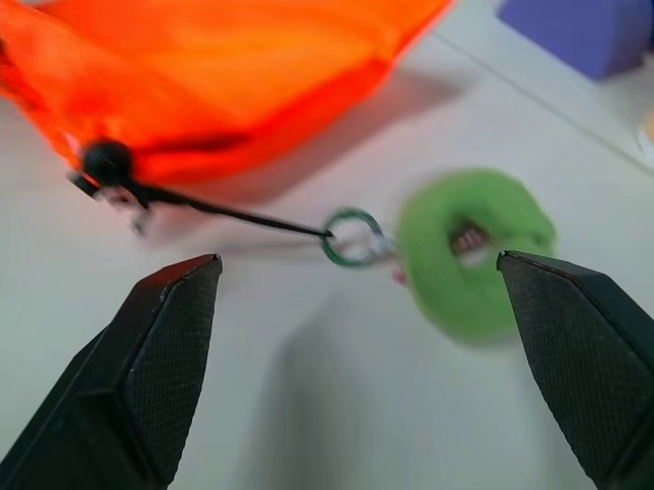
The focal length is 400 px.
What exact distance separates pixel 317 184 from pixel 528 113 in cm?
15.4

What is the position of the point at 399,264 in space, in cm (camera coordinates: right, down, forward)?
(3.0, 0.8, 15.8)

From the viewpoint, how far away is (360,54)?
0.186 metres

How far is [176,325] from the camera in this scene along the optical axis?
72 mm

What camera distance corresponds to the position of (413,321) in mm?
144

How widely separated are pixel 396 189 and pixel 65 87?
0.438ft

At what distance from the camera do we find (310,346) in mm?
132

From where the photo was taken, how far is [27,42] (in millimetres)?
133

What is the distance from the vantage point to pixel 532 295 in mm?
87

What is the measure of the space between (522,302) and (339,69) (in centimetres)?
13.3

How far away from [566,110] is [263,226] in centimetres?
21.6

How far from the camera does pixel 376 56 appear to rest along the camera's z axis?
19.2 cm

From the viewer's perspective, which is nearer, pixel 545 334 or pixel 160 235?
pixel 545 334

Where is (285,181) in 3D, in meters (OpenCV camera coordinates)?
(-0.016, -0.028, 0.177)

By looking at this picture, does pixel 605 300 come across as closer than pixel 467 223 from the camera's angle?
Yes

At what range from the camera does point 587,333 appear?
69 millimetres

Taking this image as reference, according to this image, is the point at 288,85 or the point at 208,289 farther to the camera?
the point at 288,85
